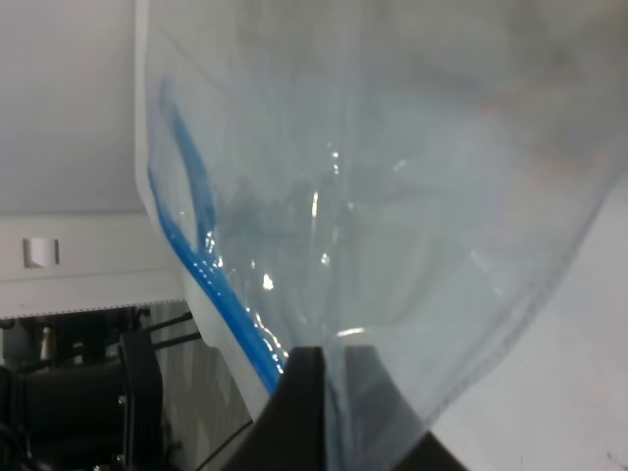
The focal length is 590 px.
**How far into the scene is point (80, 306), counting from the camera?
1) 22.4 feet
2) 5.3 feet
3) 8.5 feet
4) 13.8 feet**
2)

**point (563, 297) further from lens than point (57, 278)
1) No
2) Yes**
1)

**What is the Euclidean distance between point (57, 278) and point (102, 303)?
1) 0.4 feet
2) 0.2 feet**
1)

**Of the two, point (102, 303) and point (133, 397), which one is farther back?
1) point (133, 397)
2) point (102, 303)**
2)

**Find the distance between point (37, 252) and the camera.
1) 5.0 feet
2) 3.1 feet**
1)

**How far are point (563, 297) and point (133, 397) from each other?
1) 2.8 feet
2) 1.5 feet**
2)

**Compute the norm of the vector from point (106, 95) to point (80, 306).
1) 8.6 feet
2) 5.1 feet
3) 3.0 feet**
3)

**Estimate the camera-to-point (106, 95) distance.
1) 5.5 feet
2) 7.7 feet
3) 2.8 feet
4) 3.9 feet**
3)

